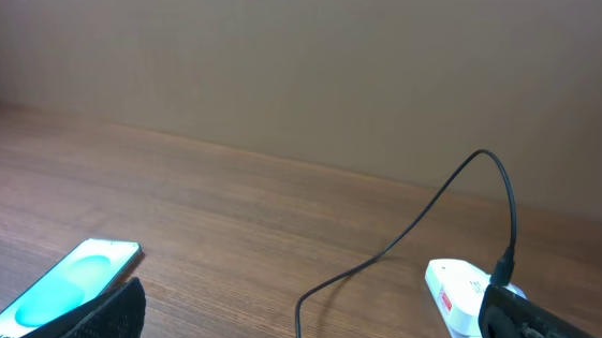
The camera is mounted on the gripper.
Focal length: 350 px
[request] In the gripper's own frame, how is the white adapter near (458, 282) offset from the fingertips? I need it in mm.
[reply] Right: 128mm, then down: 145mm, then forward: 168mm
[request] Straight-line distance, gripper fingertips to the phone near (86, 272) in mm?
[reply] ~340mm
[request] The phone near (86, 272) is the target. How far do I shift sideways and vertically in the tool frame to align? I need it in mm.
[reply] Left: 226mm, then down: 160mm
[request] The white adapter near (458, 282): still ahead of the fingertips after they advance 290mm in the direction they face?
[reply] Nope
